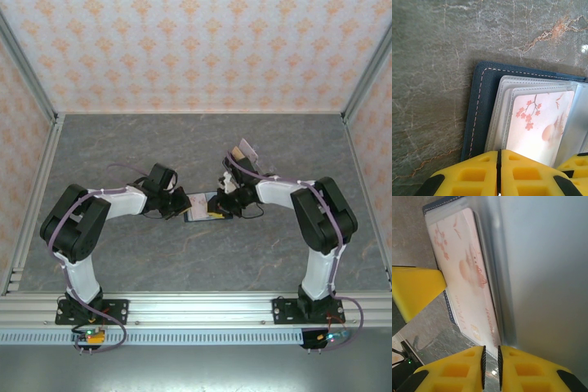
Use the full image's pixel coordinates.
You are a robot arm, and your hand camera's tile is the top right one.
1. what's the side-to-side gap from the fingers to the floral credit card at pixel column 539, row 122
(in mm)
right: 26 millimeters
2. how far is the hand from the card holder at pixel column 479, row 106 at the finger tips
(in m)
0.034 meters
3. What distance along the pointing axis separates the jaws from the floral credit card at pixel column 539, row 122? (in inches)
0.7 inches
